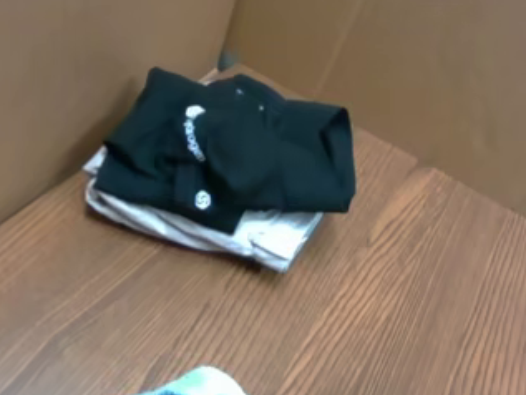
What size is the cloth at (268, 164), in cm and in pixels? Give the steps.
True size ≈ 28.9 cm
Endpoints: (124, 118), (353, 192)
Size in pixels = √((353 - 124)² + (192 - 118)²) = 241 px
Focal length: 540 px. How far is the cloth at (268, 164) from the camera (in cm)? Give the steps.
Distance = focal length · true size / size in pixels = 540 · 28.9 / 241 = 64.8 cm
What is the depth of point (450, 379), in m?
0.642
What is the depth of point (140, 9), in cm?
67.2
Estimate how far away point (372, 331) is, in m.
0.665
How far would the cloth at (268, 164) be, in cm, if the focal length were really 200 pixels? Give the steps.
Distance = focal length · true size / size in pixels = 200 · 28.9 / 241 = 24.0 cm
